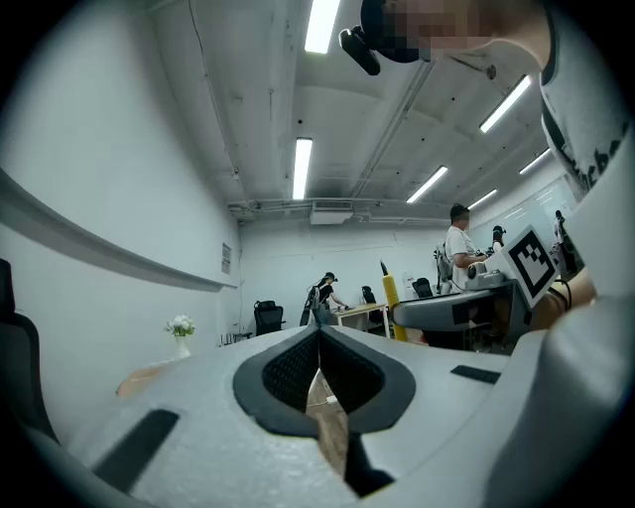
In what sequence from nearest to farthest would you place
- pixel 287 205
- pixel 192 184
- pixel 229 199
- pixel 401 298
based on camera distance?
pixel 192 184 < pixel 229 199 < pixel 287 205 < pixel 401 298

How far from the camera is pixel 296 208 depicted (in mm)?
3417

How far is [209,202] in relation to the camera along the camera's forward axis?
2.027 meters

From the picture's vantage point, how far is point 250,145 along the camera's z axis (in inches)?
75.40

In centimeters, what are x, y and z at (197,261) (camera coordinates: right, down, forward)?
(-155.9, 12.3, 164.6)

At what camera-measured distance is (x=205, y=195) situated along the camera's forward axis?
1.887m

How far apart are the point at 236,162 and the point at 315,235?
2.454 meters

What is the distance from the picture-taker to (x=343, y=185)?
3.414m

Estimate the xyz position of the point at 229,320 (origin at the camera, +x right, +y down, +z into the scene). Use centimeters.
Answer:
(-170.3, 134.3, 251.0)

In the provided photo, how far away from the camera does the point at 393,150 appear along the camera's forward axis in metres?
2.680

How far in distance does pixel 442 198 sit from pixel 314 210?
5139 millimetres

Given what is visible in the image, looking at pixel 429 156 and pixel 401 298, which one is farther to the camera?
pixel 401 298

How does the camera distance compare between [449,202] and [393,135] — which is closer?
[393,135]

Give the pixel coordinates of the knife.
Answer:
(390, 296)

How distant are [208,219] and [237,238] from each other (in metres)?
1.396

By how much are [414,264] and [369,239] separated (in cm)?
166.6

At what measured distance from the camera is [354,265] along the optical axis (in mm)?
3805

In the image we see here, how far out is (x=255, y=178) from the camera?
2.581 metres
